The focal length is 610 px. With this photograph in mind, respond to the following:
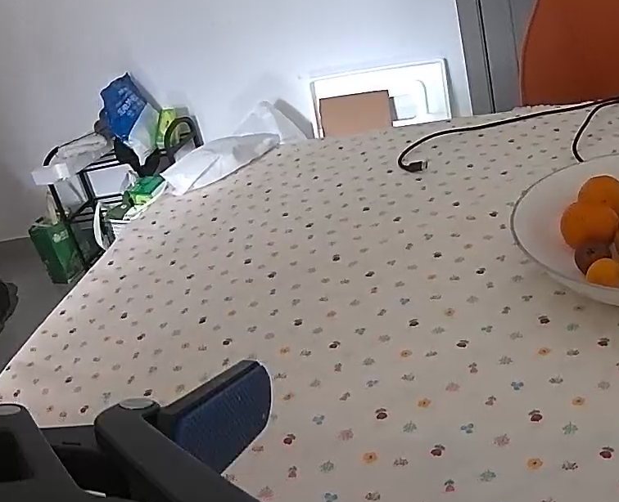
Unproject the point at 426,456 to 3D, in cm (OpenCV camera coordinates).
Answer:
(6.0, 11.2, 31.4)

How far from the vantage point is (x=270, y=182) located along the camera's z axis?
0.724 m

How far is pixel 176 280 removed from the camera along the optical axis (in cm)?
57.2

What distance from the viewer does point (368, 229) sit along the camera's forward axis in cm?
55.8

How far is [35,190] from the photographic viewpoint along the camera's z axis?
104.08 inches

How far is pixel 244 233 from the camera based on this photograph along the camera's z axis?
2.039 ft

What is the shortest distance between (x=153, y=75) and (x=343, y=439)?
6.913 ft

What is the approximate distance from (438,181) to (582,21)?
1.491 ft

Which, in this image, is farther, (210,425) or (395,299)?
(395,299)

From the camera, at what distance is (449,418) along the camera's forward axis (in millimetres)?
333

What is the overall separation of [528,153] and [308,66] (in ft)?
5.066

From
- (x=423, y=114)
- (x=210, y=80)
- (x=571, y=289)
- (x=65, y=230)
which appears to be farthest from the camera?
(x=65, y=230)

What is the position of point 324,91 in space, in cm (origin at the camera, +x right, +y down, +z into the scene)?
(4.1, -54.3, 204.8)

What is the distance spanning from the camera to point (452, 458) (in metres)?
0.307

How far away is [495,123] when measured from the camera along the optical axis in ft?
2.323

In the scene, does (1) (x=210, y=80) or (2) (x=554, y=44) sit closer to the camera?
(2) (x=554, y=44)

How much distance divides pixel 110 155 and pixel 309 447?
2.063 m

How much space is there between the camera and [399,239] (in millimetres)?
525

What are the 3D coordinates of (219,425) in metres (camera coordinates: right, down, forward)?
(-0.019, 0.034, 0.116)

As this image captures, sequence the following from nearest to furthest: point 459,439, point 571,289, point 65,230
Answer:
point 459,439 → point 571,289 → point 65,230

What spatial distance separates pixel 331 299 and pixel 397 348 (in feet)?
0.290

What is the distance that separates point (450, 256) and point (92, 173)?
210.9 cm

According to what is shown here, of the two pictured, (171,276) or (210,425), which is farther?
(171,276)
